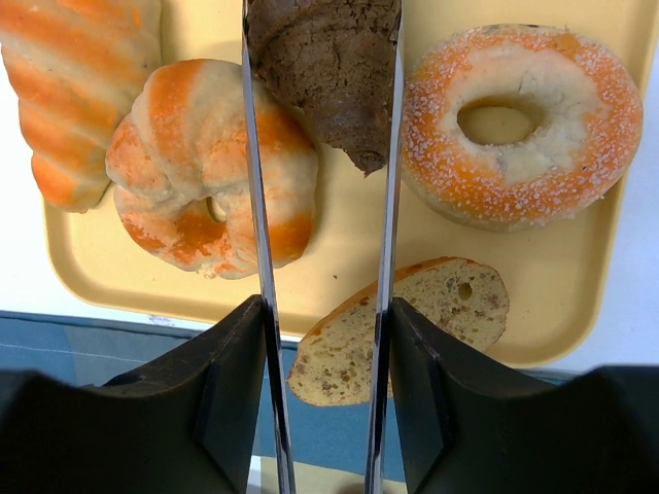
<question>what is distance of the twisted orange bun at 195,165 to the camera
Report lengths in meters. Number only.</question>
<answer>0.177</answer>
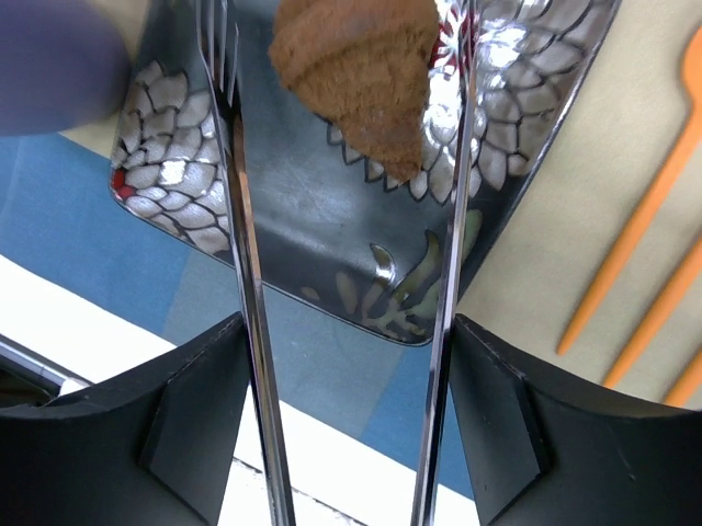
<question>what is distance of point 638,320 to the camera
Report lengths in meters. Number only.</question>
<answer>0.217</answer>
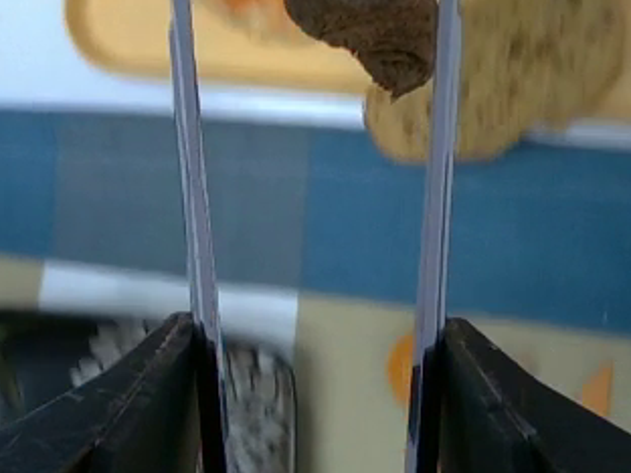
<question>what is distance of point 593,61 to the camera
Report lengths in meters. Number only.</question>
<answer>0.309</answer>
